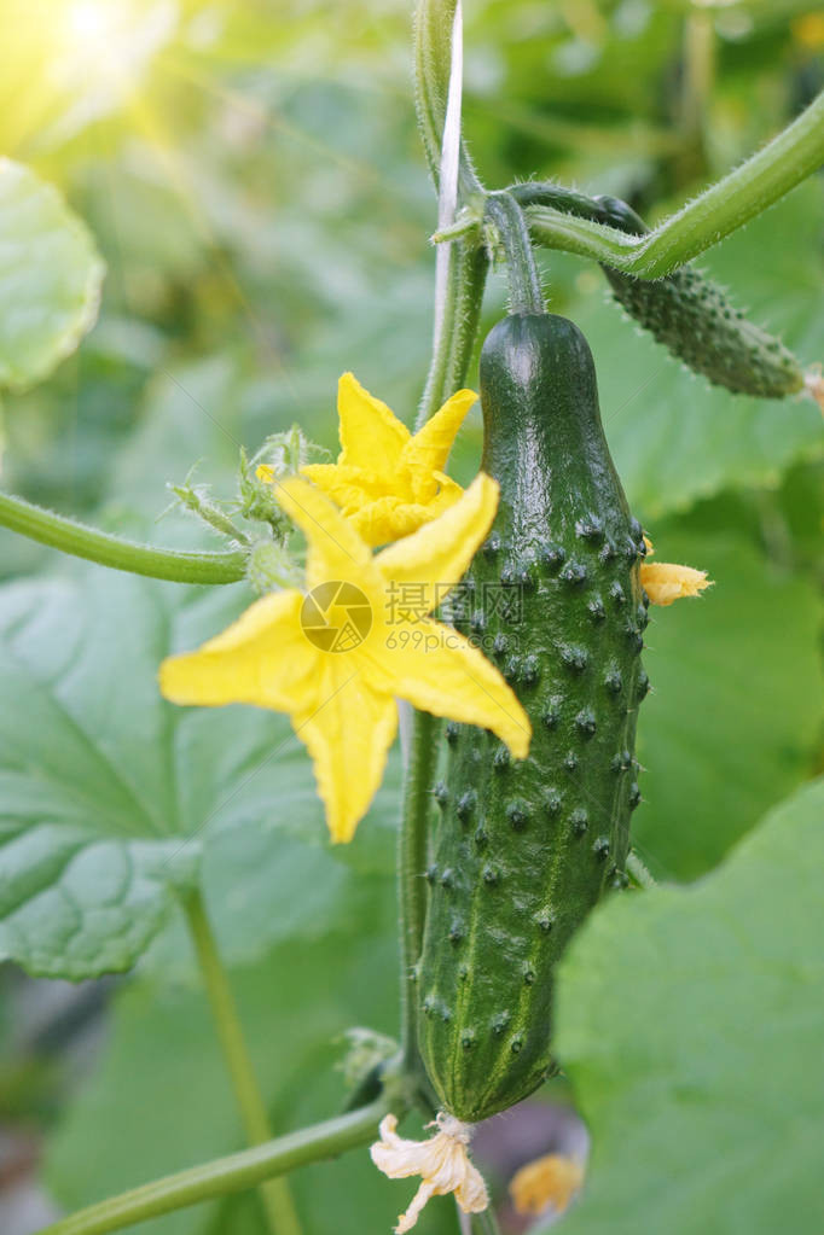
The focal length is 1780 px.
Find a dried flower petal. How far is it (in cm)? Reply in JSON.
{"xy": [546, 1184], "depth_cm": 32.0}
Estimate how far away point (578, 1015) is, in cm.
20.8
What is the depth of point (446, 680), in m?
0.219
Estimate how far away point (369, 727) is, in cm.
22.1
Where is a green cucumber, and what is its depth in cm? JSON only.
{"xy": [569, 703], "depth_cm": 24.0}
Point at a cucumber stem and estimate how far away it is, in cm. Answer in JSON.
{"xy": [516, 254], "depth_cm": 24.4}
